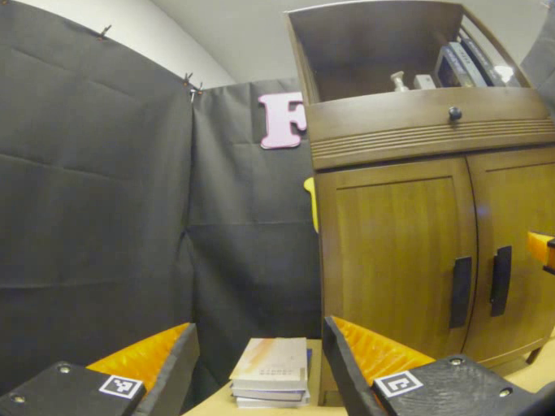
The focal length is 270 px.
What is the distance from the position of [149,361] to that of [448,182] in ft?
1.637

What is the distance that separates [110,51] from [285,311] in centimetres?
149.2

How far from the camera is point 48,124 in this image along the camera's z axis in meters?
0.522

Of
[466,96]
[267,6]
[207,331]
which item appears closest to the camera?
[466,96]

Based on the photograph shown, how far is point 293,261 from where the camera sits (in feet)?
3.467

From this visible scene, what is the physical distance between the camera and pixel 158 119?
101.8 centimetres

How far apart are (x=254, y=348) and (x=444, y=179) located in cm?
69.7

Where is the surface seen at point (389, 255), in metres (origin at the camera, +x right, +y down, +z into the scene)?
(0.197, 0.095, 0.419)

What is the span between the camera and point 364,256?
43.2 centimetres

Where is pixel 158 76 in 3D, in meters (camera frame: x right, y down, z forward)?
(-0.587, -0.746, 1.046)

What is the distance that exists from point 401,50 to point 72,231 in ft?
4.348

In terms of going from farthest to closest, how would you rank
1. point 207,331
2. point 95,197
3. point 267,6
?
1. point 267,6
2. point 207,331
3. point 95,197

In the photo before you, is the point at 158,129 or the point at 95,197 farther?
the point at 158,129

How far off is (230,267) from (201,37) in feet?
8.167

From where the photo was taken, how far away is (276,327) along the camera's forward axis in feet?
3.400

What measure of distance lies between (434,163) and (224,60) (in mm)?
2743

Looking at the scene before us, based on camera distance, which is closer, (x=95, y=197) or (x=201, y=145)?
(x=95, y=197)

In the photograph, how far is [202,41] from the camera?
2069 mm

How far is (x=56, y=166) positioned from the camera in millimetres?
558

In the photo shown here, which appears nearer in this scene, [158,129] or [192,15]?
[158,129]

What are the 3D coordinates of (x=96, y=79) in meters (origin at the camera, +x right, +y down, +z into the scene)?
(-0.676, -0.551, 0.688)

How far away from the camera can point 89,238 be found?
0.646 metres

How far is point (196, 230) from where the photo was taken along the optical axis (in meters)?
1.078
